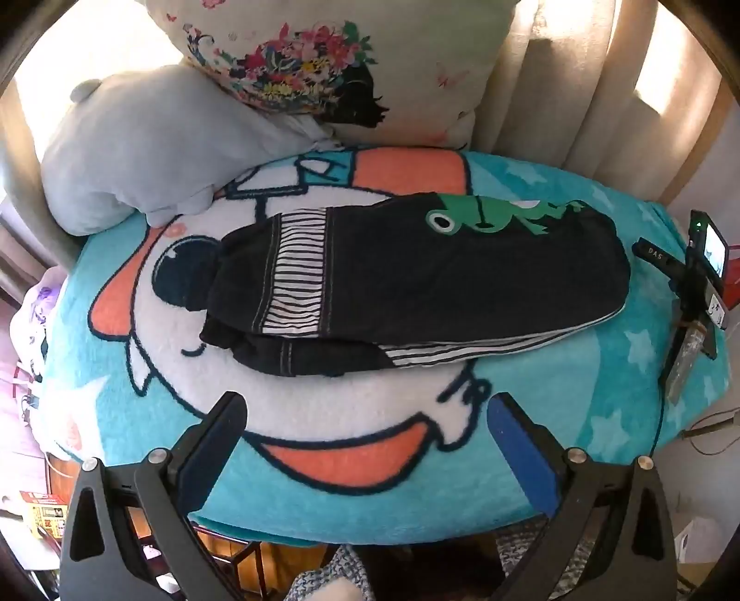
**What's the distance from my viewpoint to the spot at pixel (391,227)?
(A) 33.4 cm (B) 23.6 cm (C) 47.2 cm (D) 66.9 cm**
(B)

**How far is the spot at pixel (242,211) from where the picture was taken?
(A) 17.0 cm (B) 27.4 cm**
(B)

**What's the distance to the spot at pixel (485,360) from the camera position?
(A) 20.0 cm (B) 58.3 cm (C) 34.1 cm (D) 11.7 cm**
(A)

**Work out how far the spot at pixel (299,358) is from the camera's viewpoint.
(A) 11.2 cm (B) 18.6 cm**
(B)

**Find out if the spot at pixel (579,374) is farther than 30 cm from the camera
(A) No (B) Yes**
(A)

**How far off is the spot at pixel (464,419) from whoever took this picture?
(A) 8.8 cm (B) 18.3 cm**
(B)

